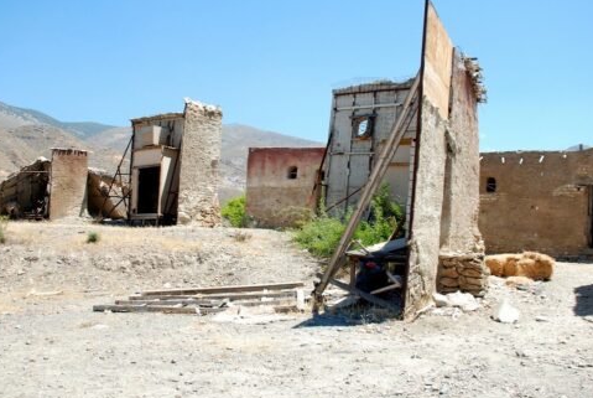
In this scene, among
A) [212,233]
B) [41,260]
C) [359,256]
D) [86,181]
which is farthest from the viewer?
[86,181]

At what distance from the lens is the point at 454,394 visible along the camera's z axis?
4410mm

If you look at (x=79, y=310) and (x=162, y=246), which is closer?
(x=79, y=310)

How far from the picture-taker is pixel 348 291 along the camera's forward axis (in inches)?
327

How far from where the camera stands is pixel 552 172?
50.0 feet

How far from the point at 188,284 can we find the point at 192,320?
3975 mm

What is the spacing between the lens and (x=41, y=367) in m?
5.49

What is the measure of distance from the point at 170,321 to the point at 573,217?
40.5ft

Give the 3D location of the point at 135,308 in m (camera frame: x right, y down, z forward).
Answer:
(-2.60, 1.76, 8.55)

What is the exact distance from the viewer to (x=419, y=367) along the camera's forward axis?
5.18 metres

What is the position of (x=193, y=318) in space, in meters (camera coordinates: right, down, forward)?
(-1.55, 1.80, 7.97)

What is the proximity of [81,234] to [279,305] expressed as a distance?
23.1 feet

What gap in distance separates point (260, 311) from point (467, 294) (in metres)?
3.26

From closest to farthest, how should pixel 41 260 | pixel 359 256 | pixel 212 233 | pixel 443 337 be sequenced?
pixel 443 337, pixel 359 256, pixel 41 260, pixel 212 233

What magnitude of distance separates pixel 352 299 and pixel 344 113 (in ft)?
30.3

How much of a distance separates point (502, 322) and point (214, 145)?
12240mm

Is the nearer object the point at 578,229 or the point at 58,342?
the point at 58,342

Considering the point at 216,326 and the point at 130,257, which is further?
the point at 130,257

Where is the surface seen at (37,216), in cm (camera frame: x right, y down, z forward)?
(-869, 57, 1779)

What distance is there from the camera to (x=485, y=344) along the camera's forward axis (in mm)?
6028

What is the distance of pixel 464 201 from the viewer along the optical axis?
9526mm

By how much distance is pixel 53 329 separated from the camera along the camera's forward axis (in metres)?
7.43

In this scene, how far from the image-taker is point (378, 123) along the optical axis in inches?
616
